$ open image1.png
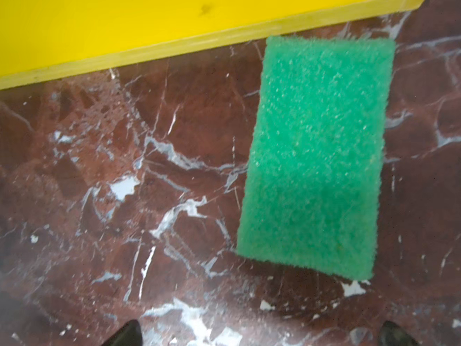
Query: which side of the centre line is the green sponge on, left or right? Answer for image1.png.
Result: right
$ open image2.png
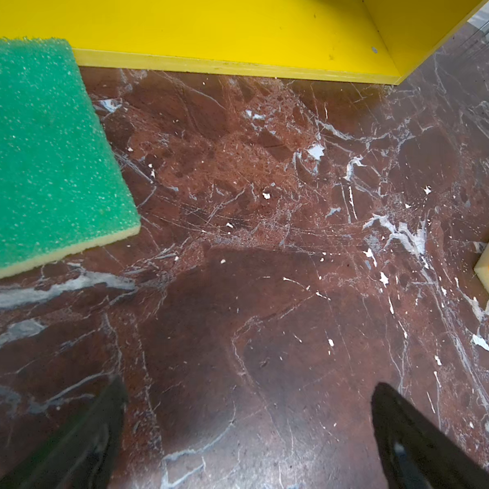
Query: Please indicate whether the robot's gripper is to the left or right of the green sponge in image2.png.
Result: right
